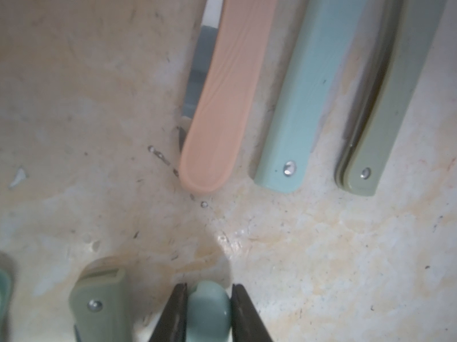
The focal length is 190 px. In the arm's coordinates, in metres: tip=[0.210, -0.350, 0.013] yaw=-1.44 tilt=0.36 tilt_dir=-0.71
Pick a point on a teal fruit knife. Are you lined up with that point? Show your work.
Teal fruit knife: pixel (207, 313)
Where the gripper would land: (201, 286)
Error right in the image ≈ -0.003 m
Error up in the image ≈ 0.002 m
Image right, in the arm's axes = (cos(yaw), sin(yaw)) = (cos(-1.44), sin(-1.44)) = (0.130, -0.991)
Image up, in the arm's axes = (-sin(yaw), cos(yaw)) = (0.991, 0.130)
Move = error right · image right + error up · image up = -0.003 · (0.130, -0.991) + 0.002 · (0.991, 0.130) = (0.002, 0.003) m
Target = tip + move = (0.210, -0.350) + (0.002, 0.003) = (0.212, -0.347) m
Distance to move = √(0.002² + 0.003²) = 0.004 m
Lined up (within 0.02 m)? 0.004 < 0.02, so yes
